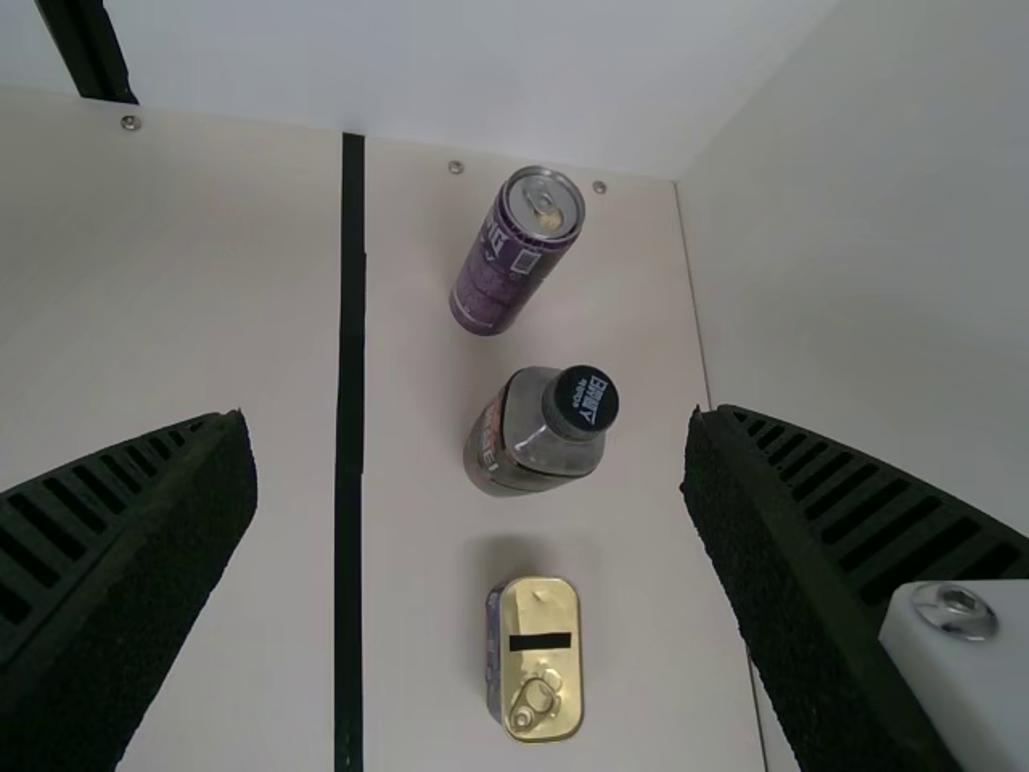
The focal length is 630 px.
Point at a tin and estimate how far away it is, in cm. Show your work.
Pixel: (534, 652)
Edge pixels: (487, 662), (580, 658)
Span in pixels = sqrt((580 - 487)^2 + (662 - 658)^2) = 93 px
True span ≈ 6.2 cm
Depth = focal length * true span / span in pixels = 630 * 6.2 / 93 = 42.0 cm
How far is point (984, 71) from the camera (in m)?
0.348
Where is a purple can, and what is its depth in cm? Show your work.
Pixel: (537, 213)
Edge pixels: (479, 232), (549, 271)
Span in pixels = sqrt((549 - 479)^2 + (271 - 232)^2) = 80 px
True span ≈ 5.3 cm
Depth = focal length * true span / span in pixels = 630 * 5.3 / 80 = 41.7 cm
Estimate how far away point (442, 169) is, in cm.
55.7
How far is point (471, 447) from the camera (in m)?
0.454
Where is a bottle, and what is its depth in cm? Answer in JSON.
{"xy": [537, 438], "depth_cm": 36.1}
